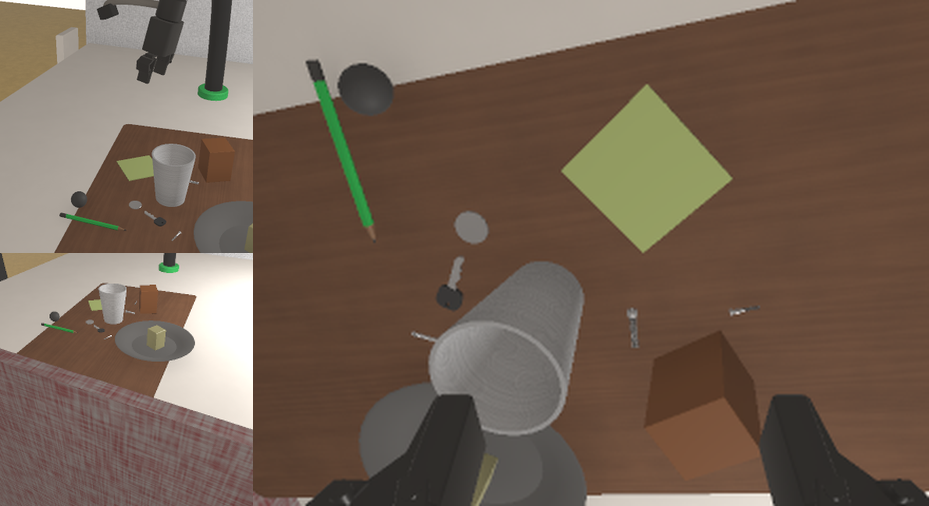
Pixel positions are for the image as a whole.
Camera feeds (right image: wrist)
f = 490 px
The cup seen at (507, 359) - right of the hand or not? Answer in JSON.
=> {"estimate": false}
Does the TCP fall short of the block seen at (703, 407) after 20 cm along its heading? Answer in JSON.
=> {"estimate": false}
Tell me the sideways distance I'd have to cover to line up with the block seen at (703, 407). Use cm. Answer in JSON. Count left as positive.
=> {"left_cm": -4.9}
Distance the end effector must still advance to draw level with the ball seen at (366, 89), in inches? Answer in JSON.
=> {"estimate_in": 8.3}
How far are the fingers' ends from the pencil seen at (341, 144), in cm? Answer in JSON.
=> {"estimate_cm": 30.0}
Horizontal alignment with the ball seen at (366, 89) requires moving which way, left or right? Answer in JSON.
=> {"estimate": "left"}
